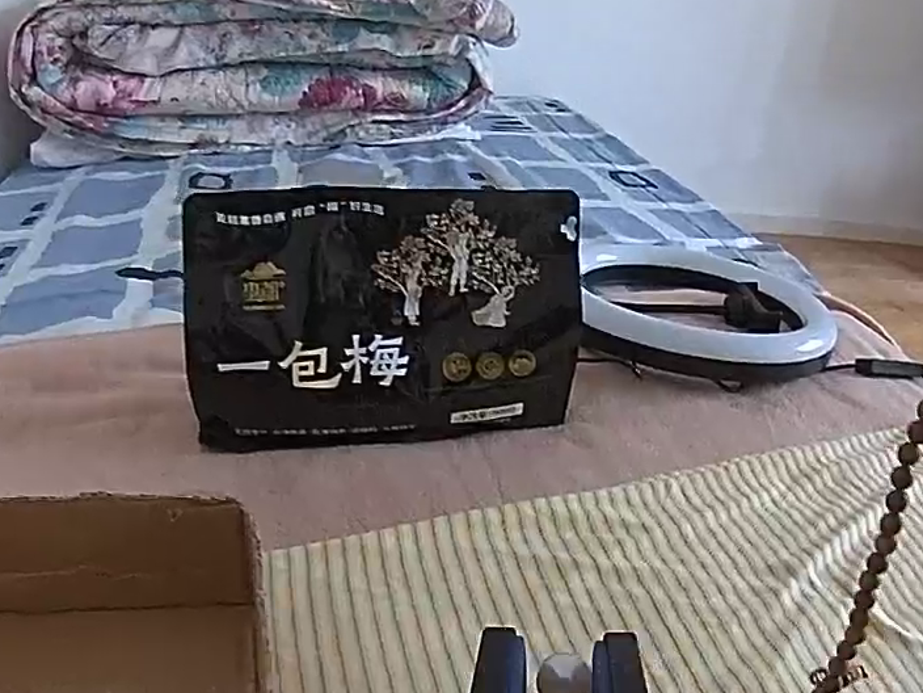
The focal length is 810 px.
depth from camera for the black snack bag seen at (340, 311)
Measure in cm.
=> 44.8 cm.
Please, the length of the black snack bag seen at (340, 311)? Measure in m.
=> 0.234 m.
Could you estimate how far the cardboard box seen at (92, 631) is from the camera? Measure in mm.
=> 319 mm.
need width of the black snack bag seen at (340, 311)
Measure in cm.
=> 14.9 cm.
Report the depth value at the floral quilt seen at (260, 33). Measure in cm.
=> 98.0 cm.
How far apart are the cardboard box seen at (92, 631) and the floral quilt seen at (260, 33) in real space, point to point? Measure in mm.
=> 963 mm.
